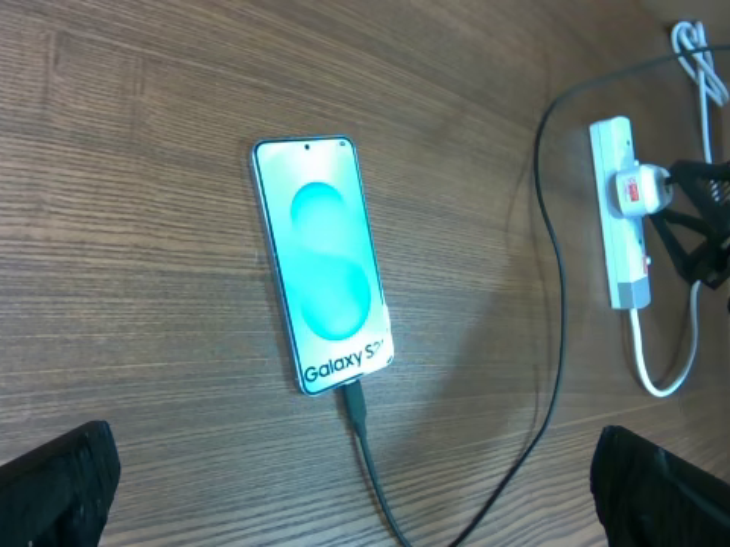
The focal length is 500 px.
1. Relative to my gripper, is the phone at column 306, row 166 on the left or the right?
For the phone at column 306, row 166, it's left.
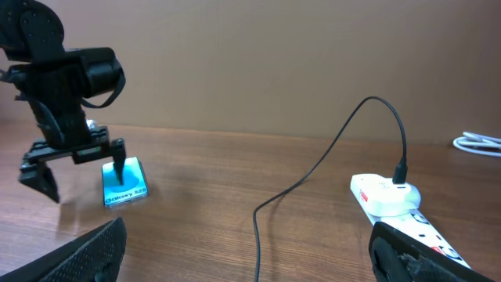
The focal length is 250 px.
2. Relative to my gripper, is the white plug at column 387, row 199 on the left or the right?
For the white plug at column 387, row 199, it's right.
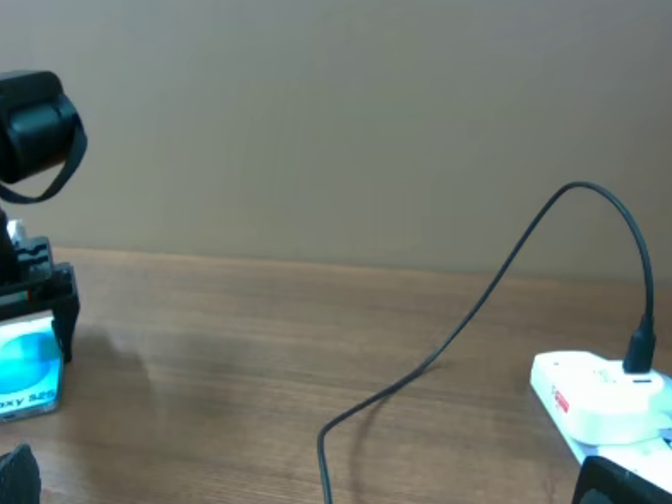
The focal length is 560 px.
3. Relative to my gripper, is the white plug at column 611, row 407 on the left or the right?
For the white plug at column 611, row 407, it's right.
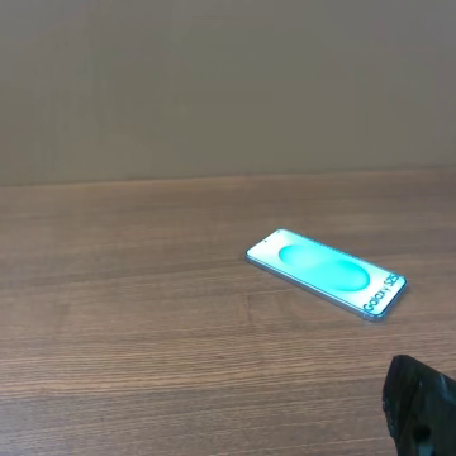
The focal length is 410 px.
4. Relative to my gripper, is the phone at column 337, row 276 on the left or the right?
For the phone at column 337, row 276, it's right.
